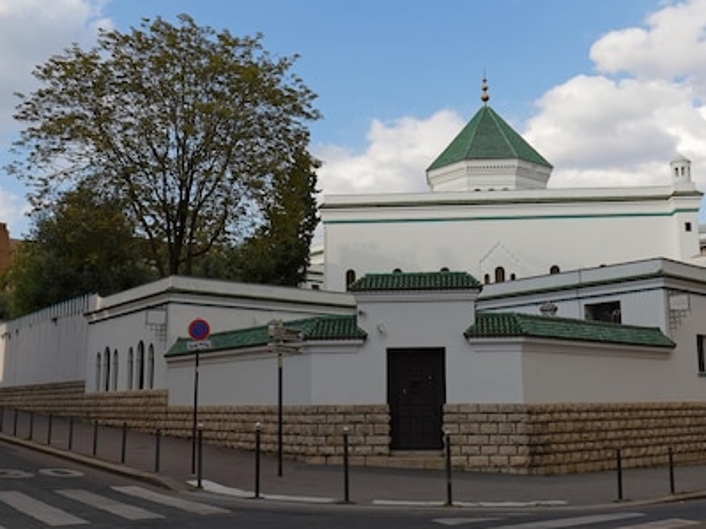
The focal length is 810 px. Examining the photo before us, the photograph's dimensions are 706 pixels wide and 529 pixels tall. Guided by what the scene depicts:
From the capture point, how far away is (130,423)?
28.4 meters

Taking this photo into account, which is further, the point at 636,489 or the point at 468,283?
the point at 468,283

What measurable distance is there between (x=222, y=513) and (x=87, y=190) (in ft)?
74.4

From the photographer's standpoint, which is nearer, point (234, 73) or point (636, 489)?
point (636, 489)

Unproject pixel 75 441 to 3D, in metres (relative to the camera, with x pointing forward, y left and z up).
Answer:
(23.80, 8.02, -5.11)

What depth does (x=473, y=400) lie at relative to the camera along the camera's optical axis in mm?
19258

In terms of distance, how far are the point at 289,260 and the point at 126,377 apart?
1603 cm

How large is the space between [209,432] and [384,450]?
7.06 m

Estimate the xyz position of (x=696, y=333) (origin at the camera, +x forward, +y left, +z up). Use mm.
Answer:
(25094, -10793, -2169)

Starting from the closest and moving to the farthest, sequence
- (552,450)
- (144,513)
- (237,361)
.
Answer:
(144,513), (552,450), (237,361)

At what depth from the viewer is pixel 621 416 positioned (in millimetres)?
21742

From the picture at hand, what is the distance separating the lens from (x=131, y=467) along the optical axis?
1765 cm

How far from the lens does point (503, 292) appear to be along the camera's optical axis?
2991cm

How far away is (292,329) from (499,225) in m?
27.0

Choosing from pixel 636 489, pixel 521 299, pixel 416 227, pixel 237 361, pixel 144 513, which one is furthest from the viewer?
pixel 416 227

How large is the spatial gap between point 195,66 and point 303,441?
17.6 m

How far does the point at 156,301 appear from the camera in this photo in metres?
27.6

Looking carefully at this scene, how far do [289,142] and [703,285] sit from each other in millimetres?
17146

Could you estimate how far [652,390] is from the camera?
23.0m

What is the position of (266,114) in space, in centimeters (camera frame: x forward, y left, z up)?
(3310, 354, 616)

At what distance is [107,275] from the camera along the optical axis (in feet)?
137

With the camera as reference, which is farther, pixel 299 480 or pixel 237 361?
pixel 237 361

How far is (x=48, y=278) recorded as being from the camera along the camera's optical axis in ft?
147
